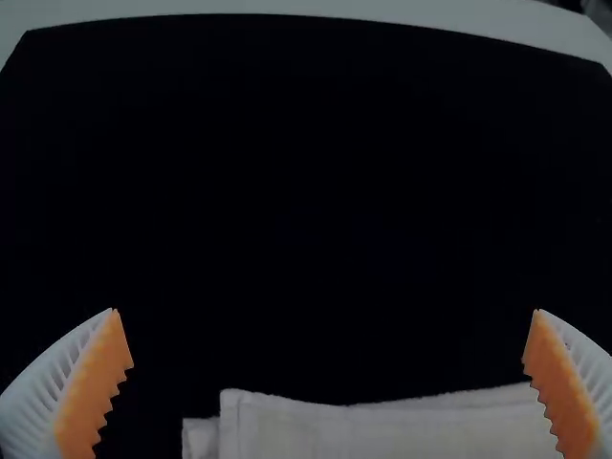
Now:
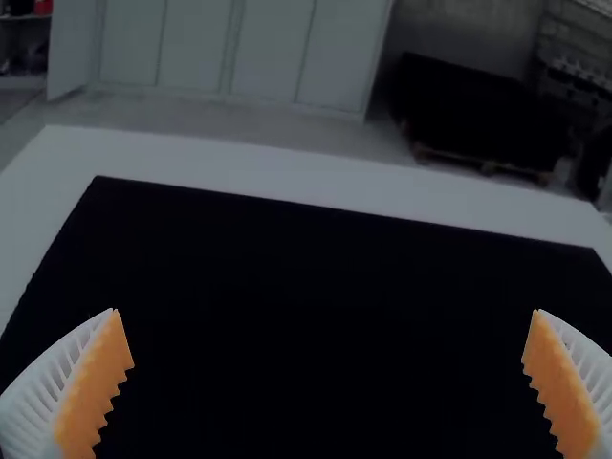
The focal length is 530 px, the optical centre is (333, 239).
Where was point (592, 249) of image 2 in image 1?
[600, 64]
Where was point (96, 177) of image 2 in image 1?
[25, 33]
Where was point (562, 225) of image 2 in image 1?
[563, 38]
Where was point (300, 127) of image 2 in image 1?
out of view
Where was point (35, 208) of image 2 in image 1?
out of view
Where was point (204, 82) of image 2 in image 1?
out of view
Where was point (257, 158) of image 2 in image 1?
out of view
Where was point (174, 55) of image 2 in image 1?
out of view
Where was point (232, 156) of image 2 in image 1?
out of view
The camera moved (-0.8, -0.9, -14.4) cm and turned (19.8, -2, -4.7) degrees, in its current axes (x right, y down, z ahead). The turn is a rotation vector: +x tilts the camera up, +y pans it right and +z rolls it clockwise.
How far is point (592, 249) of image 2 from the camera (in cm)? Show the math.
Same point in image 1: (600, 64)
Lens distortion: too large to triangulate
Depth ≈ 99.6 cm
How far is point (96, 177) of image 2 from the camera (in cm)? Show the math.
Same point in image 1: (25, 33)
Lens distortion: too large to triangulate
Depth ≈ 82.3 cm
